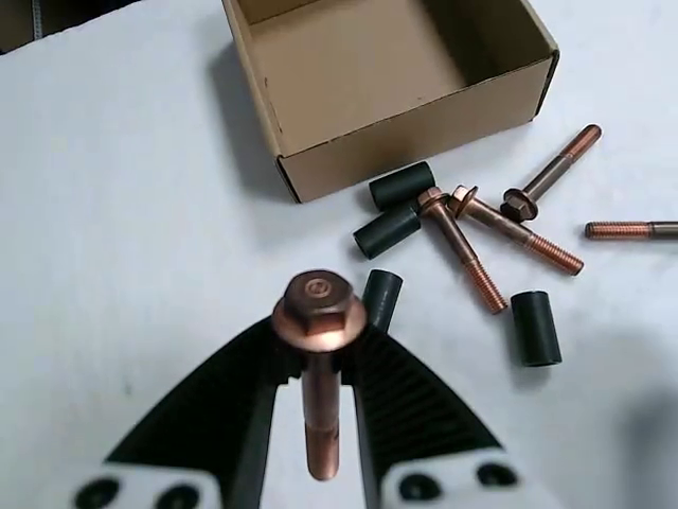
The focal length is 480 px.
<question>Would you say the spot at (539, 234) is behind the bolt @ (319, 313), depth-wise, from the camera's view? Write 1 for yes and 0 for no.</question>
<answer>1</answer>
